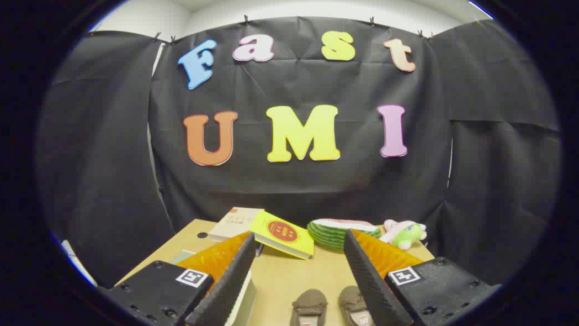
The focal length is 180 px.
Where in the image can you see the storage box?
[243,305]

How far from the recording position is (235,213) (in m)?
0.752

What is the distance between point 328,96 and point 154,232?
139.0 centimetres

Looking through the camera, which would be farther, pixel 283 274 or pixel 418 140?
pixel 418 140

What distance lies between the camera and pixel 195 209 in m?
0.947

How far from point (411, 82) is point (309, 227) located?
3.325 feet

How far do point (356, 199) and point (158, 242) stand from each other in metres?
1.278

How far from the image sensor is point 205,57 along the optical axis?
822 mm

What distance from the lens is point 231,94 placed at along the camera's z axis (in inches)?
33.78

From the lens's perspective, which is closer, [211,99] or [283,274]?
[283,274]

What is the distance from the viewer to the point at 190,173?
36.10 inches

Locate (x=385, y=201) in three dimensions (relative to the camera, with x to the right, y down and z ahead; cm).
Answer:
(51.0, 23.8, 84.9)

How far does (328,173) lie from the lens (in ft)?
2.813

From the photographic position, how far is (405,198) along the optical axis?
2.737 feet

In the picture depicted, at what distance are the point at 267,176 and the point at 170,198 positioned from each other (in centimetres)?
68.1

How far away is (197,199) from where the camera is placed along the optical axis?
0.927 m

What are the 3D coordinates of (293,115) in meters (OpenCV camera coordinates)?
(0.020, -0.263, 0.853)
